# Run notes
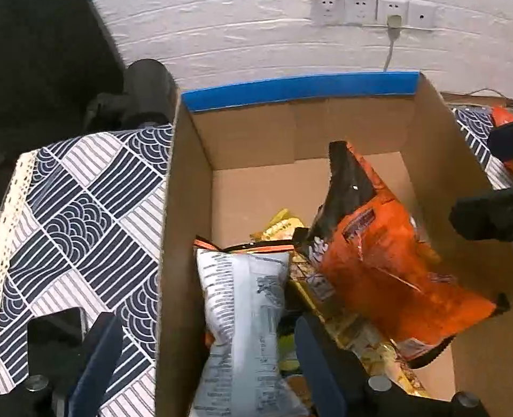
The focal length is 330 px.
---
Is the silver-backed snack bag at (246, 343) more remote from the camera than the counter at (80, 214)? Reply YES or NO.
NO
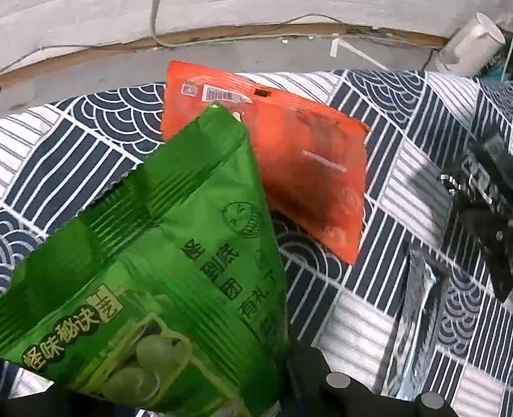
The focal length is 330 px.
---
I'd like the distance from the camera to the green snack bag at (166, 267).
I'd say 0.067 meters.
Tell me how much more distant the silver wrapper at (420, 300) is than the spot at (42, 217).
Close to 0.037 meters.
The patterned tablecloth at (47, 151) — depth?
It's about 0.179 meters away.
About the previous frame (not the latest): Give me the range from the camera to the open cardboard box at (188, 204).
Somewhere near 0.255 meters.
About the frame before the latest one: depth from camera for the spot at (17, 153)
That's 0.419 meters.
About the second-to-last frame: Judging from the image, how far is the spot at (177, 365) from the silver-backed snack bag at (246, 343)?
I'd say 0.045 meters.
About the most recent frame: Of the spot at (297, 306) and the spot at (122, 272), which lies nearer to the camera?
That's the spot at (122, 272).
